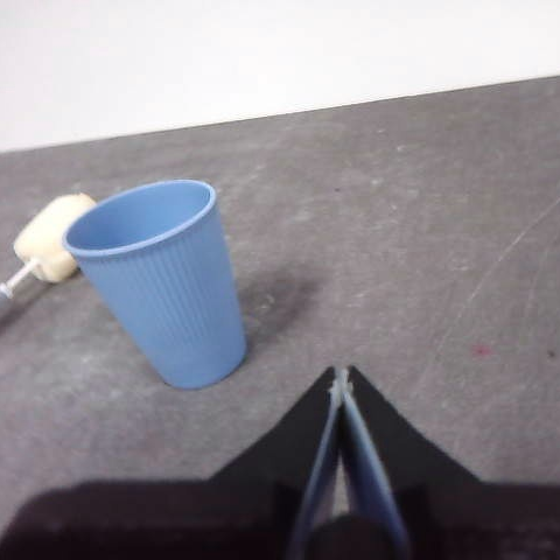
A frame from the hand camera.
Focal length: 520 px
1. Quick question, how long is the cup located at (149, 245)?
4.8 in.
